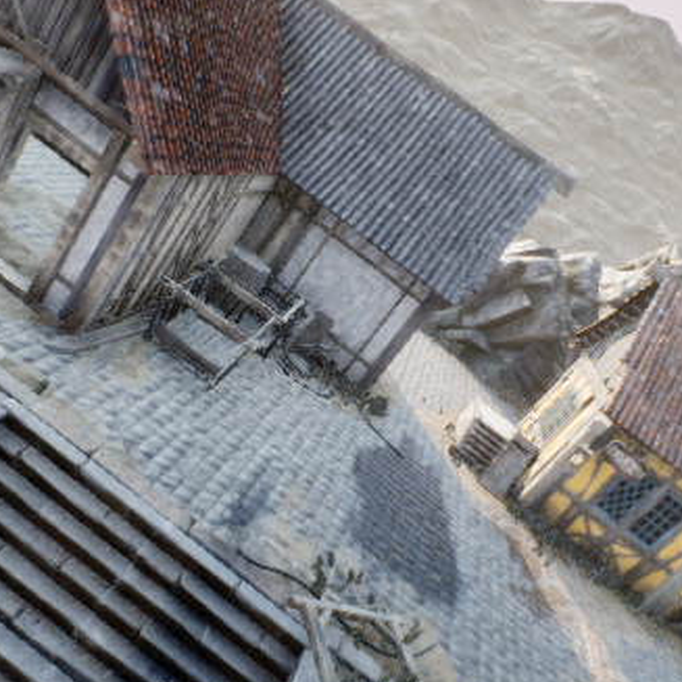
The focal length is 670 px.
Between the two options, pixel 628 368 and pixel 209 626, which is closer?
pixel 209 626

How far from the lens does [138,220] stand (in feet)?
29.3

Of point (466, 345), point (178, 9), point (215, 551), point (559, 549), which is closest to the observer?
point (215, 551)

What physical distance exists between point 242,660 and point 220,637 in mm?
351

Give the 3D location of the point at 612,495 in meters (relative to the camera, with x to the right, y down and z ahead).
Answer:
(5.73, 3.26, 14.33)

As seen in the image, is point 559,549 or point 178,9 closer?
point 178,9

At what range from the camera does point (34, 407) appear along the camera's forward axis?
7.83 m

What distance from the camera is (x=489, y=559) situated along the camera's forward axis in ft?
39.6

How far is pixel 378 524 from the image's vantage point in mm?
10683

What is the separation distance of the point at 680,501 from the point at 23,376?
504 inches

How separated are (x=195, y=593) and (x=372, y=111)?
33.2 feet

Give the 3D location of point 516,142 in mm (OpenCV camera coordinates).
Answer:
(3663, -4178, 14142)

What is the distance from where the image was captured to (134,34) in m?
7.66

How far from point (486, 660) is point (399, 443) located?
196 inches

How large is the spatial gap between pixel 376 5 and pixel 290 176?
7069 cm

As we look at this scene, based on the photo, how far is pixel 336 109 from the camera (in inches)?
535

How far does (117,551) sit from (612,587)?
1116 cm

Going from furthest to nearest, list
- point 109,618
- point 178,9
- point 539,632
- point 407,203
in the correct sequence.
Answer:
1. point 407,203
2. point 539,632
3. point 178,9
4. point 109,618

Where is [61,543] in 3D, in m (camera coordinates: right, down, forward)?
(-3.09, 2.22, 7.27)

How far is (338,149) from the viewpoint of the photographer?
13.3 meters

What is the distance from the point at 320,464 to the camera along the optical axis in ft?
36.3

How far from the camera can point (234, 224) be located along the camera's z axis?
13.0 metres
